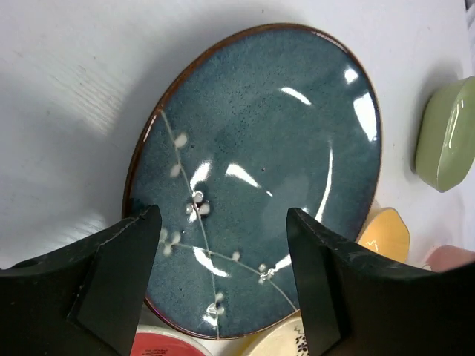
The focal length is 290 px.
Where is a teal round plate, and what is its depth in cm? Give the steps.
Pixel: (266, 129)
Edges: (147, 302), (351, 54)
Size in the image = sqrt((351 - 147)**2 + (302 - 54)**2) = 321 px
Actual size ~ 20.5 cm
Depth = focal length * actual size / size in the image = 290 * 20.5 / 321 = 18.5 cm
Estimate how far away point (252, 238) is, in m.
0.22
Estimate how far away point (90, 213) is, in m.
0.15
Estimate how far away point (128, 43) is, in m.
0.14
